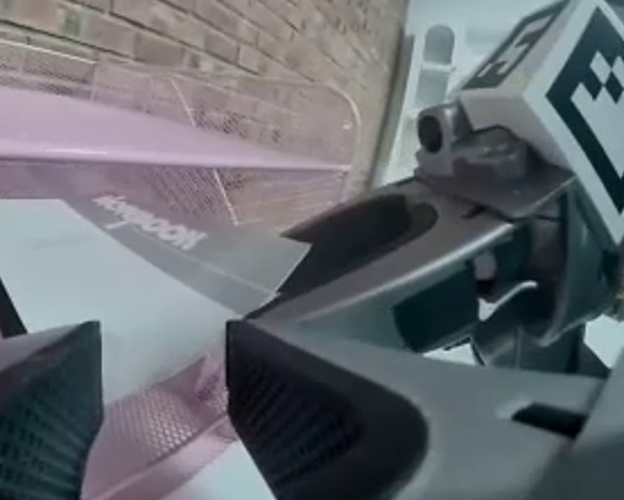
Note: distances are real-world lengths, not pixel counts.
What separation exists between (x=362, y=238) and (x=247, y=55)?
700 mm

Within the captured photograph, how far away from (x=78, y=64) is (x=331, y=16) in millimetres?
986

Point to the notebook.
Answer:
[130, 245]

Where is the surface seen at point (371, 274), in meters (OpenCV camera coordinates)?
(0.020, 0.008, 0.125)

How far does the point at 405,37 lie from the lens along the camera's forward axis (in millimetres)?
2169

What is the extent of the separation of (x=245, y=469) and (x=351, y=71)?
4.893 ft

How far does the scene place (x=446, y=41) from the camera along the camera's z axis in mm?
1944

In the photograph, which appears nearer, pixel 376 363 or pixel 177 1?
pixel 376 363

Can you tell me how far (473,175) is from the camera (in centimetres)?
14.6

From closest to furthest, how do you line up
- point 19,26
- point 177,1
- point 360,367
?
1. point 360,367
2. point 19,26
3. point 177,1

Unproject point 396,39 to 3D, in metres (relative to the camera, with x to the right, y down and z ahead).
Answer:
(0.632, -1.267, 2.043)

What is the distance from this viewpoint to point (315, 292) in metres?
0.12

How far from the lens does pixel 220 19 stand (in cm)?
58.0

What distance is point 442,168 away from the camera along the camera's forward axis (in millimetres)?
165

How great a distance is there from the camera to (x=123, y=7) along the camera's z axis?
37.1 centimetres

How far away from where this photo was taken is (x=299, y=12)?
856mm

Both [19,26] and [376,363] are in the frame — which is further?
[19,26]

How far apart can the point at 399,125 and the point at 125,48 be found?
2.01 metres
